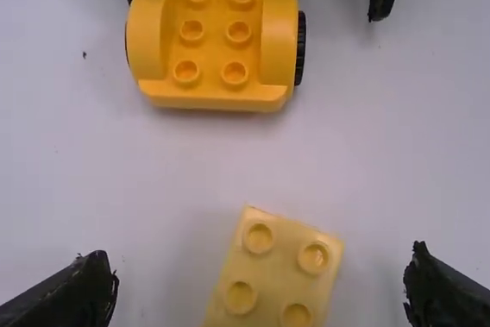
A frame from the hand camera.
the studded block at pixel (278, 280) up/down offset (gripper frame) (inches; use signs: + is up) = -0.1
the studded block at pixel (278, 280) camera range (inches) = 3.7
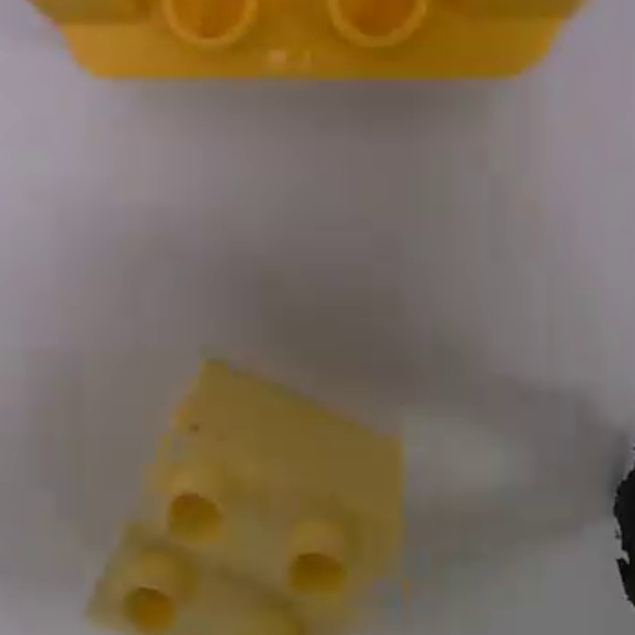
the pale yellow block at pixel (263, 523) camera range (inches) = 3.5
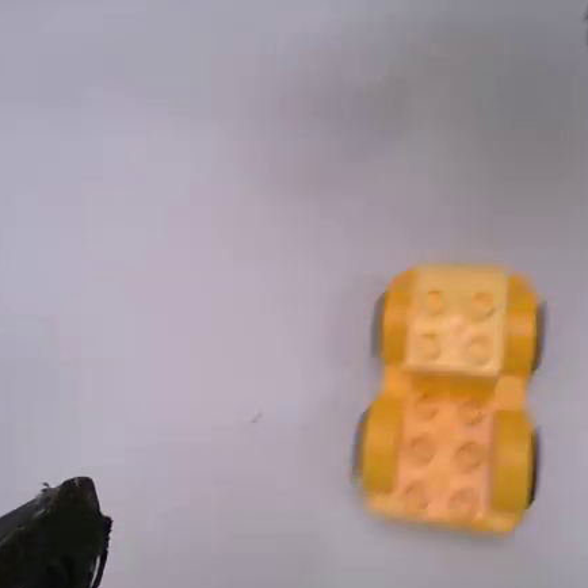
the paler yellow sloped brick at pixel (455, 323) camera range (inches) = 7.3
